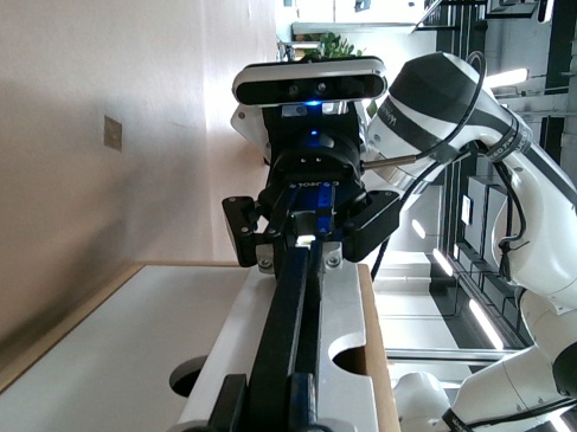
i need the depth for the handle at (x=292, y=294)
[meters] 0.199
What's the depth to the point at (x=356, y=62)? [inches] 11.3
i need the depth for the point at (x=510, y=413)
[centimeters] 67.9
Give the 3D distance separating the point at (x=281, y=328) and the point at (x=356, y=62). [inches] 7.4
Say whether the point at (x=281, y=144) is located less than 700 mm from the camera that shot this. yes
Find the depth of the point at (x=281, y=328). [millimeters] 171
